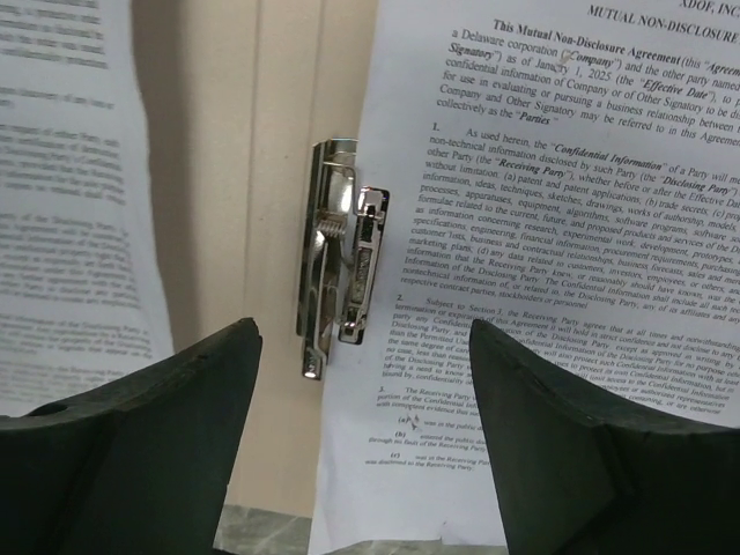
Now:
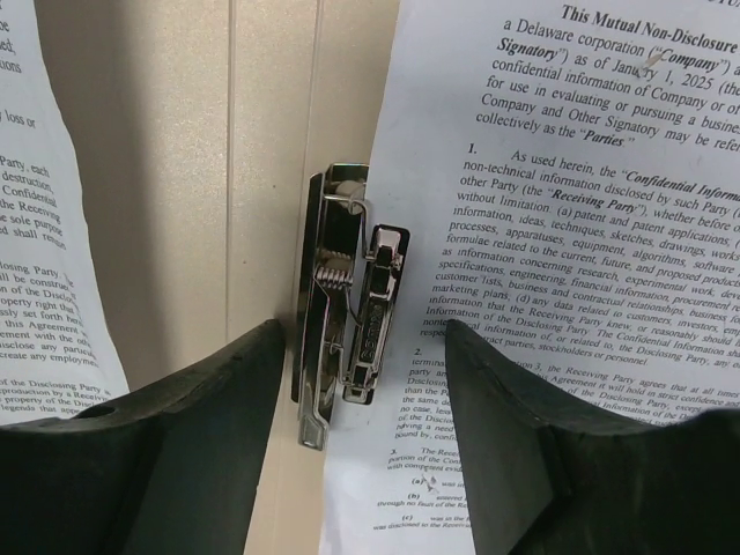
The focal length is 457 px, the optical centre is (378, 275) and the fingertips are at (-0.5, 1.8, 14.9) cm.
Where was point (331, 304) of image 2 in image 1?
[329, 251]
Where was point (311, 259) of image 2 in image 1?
[313, 213]
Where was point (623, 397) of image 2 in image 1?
[571, 338]
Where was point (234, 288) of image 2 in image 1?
[252, 237]
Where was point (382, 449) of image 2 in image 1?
[371, 386]
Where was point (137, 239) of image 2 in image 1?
[179, 198]
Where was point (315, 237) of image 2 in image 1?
[316, 195]
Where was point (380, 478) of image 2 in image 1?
[371, 414]
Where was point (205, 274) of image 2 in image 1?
[230, 226]
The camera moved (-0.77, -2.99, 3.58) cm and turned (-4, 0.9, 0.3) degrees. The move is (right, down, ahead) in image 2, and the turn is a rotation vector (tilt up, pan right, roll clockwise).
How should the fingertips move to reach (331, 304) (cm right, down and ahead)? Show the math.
In image 1: (329, 251)
Lens distortion: small
Corrected for the turn = (329, 251) rotated by (4, -0.9, -0.3) degrees = (321, 219)
Disparity in y = 219 - 304 = -85 px
Pixels from centre = 219 - 275 = -56 px
Depth = (focal length * move down - pixels from centre * move ahead) / disparity = (457 * (-2.99) - (-56) * 3.58) / (-85) = (-1366.43 - (-200.48)) / (-85) = -1165.95 / (-85) = 13.7 cm
Right of the camera = (x - centre x) * depth / focal length = (331 - 378) * 13.7 / 457 = -1.4 cm
Down from the camera = (y - centre y) * depth / focal length = (304 - 275) * 13.7 / 457 = 0.9 cm
From the fingertips = (right, down, depth) - fingertips = (-1.4, 0.9, 13.7) - (-0.5, 1.8, 14.9) = (-0.9, -0.9, -1.2) cm
Between the fingers? maybe
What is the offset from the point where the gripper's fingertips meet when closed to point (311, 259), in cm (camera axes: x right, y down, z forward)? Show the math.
In image 1: (313, 213)
Lens distortion: small
Corrected for the turn = (313, 213) rotated by (4, -0.9, -0.3) degrees = (304, 180)
Disparity in y = 180 - 259 = -79 px
Pixels from centre = 180 - 275 = -95 px
Depth = (focal length * move down - pixels from centre * move ahead) / disparity = (457 * (-2.99) - (-95) * 3.58) / (-79) = (-1366.43 - (-340.1)) / (-79) = -1026.33 / (-79) = 13.0 cm
Right of the camera = (x - centre x) * depth / focal length = (311 - 378) * 13.0 / 457 = -1.9 cm
Down from the camera = (y - centre y) * depth / focal length = (259 - 275) * 13.0 / 457 = -0.5 cm
From the fingertips = (right, down, depth) - fingertips = (-1.9, -0.5, 13.0) - (-0.5, 1.8, 14.9) = (-1.4, -2.3, -1.9) cm
Between the fingers? no
